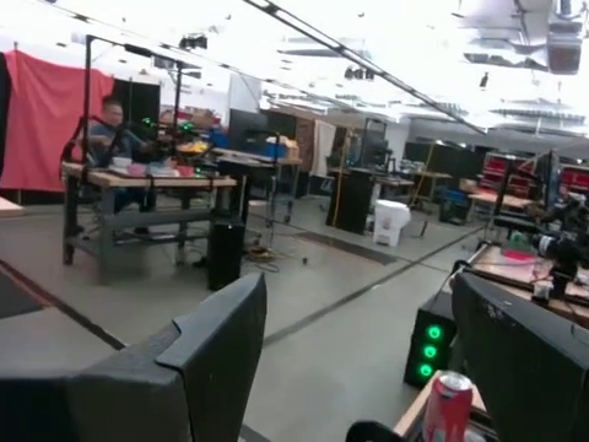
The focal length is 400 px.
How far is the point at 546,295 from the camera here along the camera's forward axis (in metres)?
1.503

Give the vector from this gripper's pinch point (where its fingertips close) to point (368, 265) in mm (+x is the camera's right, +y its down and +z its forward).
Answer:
(838, 494, 4405)

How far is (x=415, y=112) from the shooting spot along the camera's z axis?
222.60 inches

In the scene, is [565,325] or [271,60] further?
[271,60]

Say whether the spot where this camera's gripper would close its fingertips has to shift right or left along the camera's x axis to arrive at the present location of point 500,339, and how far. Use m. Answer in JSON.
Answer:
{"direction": "right", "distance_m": 0.023}

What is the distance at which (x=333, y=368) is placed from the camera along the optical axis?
242.0 cm

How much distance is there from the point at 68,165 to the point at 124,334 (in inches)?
64.00

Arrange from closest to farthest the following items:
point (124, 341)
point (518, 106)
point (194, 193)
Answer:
point (124, 341), point (194, 193), point (518, 106)

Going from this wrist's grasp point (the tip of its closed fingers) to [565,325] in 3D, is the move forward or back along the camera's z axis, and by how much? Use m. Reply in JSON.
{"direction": "back", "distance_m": 0.038}

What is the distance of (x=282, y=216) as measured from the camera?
599.8 cm

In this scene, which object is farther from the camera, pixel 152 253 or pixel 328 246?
pixel 328 246

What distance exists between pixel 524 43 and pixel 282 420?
4844 mm

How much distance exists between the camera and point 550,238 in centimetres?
136.7

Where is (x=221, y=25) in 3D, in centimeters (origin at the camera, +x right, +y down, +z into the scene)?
(-96.2, -260.9, 539.5)

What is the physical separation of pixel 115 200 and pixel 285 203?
3088 mm

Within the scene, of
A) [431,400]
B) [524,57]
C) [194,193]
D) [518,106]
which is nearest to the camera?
[431,400]

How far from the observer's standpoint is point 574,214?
6.682 ft

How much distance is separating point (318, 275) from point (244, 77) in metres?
3.279

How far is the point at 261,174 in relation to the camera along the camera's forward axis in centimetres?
474.7

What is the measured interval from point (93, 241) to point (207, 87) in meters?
2.860

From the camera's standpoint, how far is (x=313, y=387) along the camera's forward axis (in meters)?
2.222

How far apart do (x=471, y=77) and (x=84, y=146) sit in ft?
15.475

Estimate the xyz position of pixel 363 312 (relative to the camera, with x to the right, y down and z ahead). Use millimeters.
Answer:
(582, 763, 3276)

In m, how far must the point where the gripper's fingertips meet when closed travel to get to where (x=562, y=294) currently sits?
1.777

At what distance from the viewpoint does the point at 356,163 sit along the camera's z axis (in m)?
5.772

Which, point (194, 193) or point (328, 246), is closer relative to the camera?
point (194, 193)

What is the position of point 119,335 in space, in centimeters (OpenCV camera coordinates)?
(-107.2, 70.9, 253.1)
